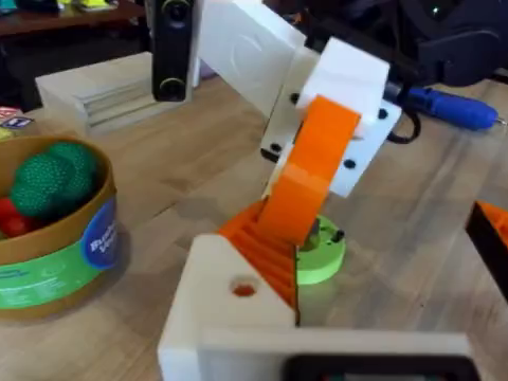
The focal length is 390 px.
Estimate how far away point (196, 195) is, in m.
0.451
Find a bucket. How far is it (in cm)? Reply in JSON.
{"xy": [28, 274], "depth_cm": 26.7}
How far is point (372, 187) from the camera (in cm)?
49.2
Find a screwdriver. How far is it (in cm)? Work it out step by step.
Location: (463, 111)
Edges: (454, 124), (460, 96)
Apparent size = √((460 - 454)² + (124 - 96)²) = 29 px
Actual size ≈ 4.6 cm
Distance from the camera = focal length · actual size / apparent size = 390 · 4.6 / 29 = 61.9 cm
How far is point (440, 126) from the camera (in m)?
0.647
